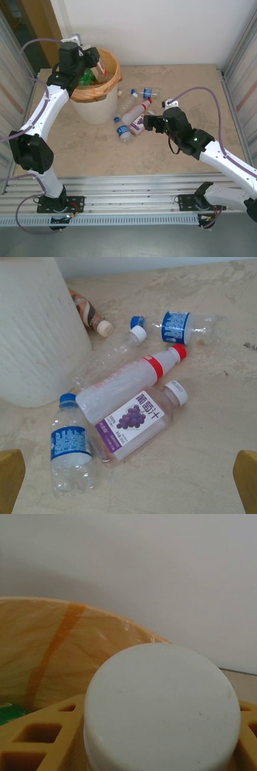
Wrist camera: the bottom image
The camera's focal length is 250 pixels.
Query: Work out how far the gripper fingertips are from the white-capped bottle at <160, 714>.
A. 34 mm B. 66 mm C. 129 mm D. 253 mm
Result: A. 34 mm
